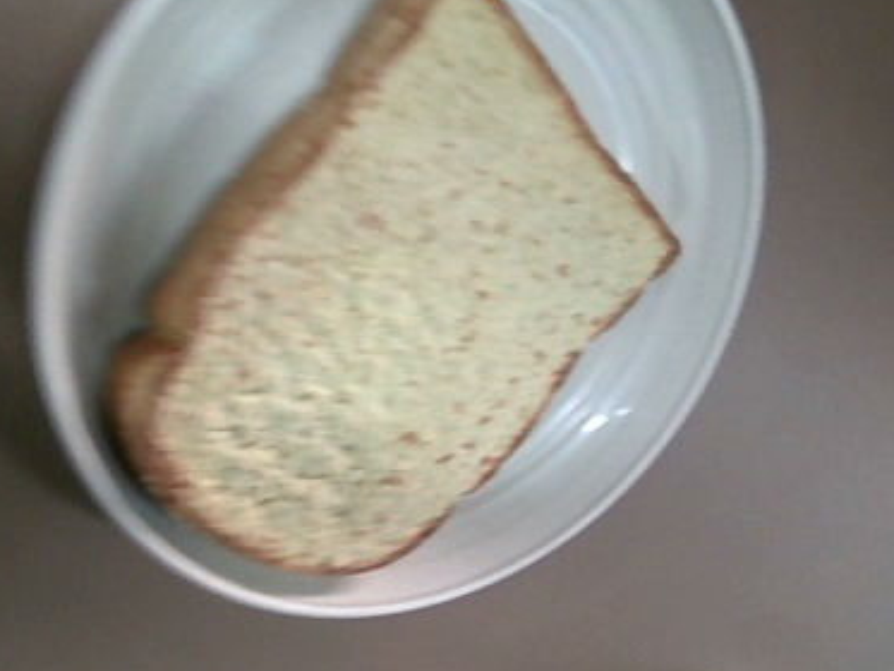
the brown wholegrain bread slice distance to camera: 23.8cm
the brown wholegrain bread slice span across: 14.1cm
